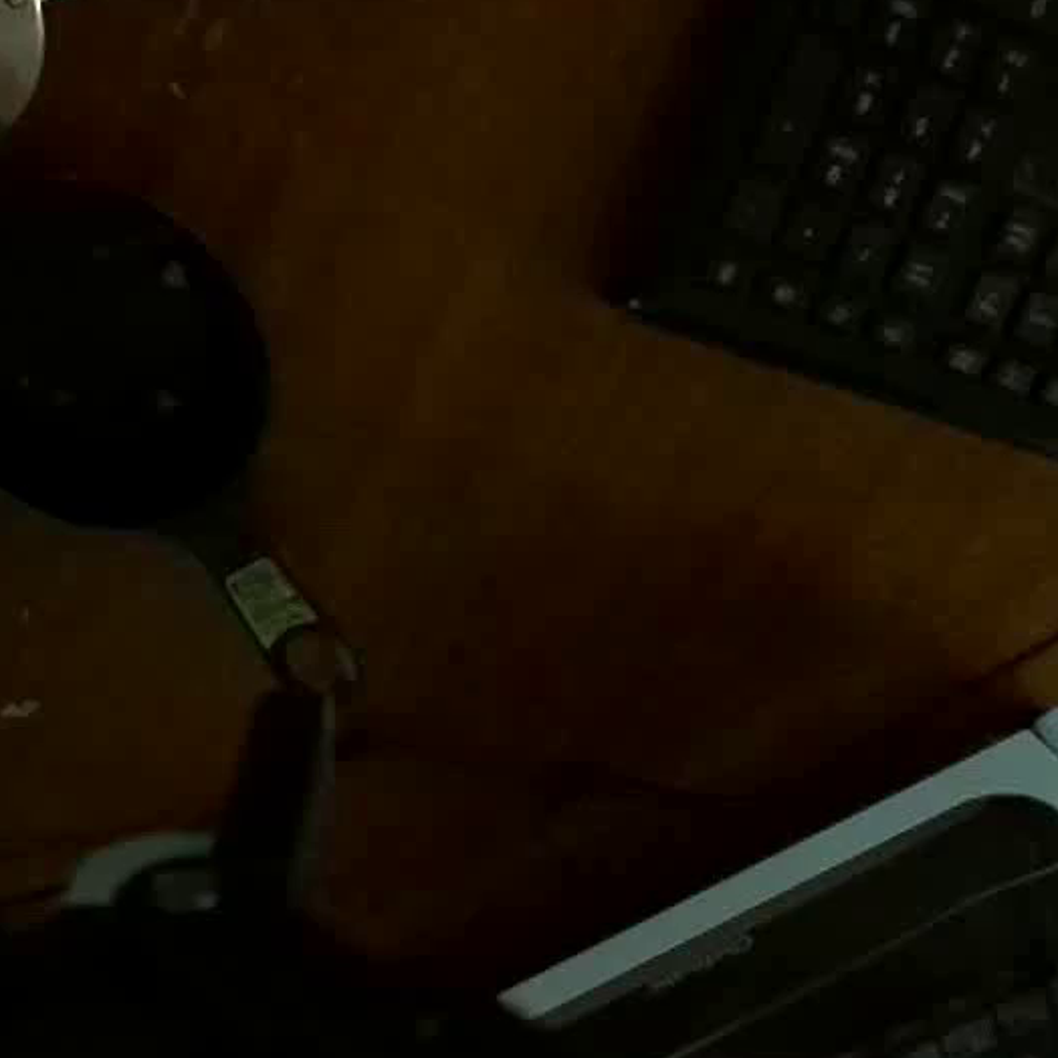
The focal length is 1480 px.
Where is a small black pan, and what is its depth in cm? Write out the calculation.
Position in the image: (95, 364)
Endpoints: (103, 527), (249, 309)
Size in pixels = √((249 - 103)² + (527 - 309)²) = 262 px
True size ≈ 6.9 cm
Depth = focal length × true size / size in pixels = 1480 × 6.9 / 262 = 39.0 cm
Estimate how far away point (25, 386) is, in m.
0.389
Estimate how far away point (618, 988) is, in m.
0.496
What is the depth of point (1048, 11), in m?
0.396
